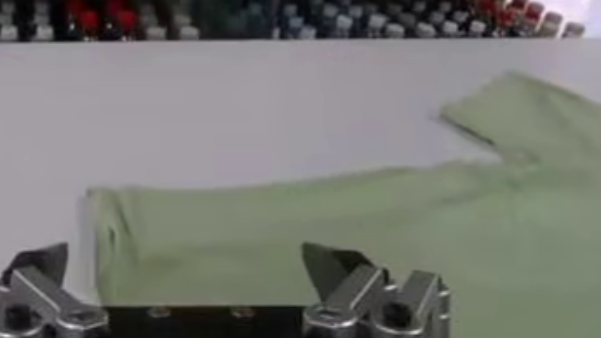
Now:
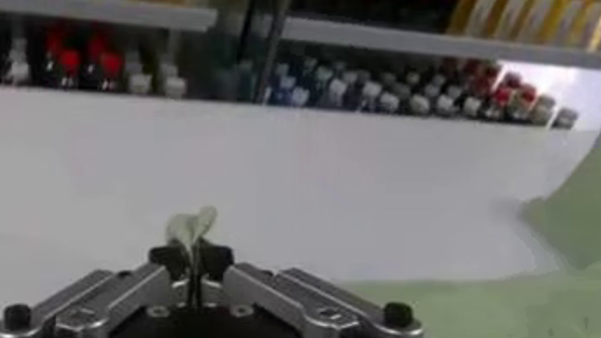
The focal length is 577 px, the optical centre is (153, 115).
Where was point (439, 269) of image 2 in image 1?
[405, 154]
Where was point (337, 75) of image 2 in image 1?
[342, 11]
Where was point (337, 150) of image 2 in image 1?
[324, 70]
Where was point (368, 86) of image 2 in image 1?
[374, 18]
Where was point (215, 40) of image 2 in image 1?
out of view
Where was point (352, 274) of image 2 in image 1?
[330, 161]
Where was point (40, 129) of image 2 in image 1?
[73, 72]
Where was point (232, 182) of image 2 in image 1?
[233, 100]
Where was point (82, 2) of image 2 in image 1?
out of view
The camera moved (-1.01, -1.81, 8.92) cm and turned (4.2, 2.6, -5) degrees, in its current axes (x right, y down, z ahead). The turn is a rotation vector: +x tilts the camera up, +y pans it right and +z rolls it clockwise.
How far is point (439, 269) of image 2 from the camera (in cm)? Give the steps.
In image 1: (405, 154)
Lens distortion: small
Corrected for the turn = (405, 154) rotated by (-4.2, -2.6, 5) degrees = (370, 216)
Parallax in x = 370 - 439 = -69 px
Pixels from centre = 370 - 153 = 217 px
Depth = (focal length * move right - pixels from centre * move ahead) / parallax = (577 * (-1.01) - 217 * 8.92) / (-69) = (-582.77 - 1935.64) / (-69) = -2518.41 / (-69) = 36.5 cm
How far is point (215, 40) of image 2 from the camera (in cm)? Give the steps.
In image 1: out of view, so can't triangulate
Depth ≈ 105.9 cm
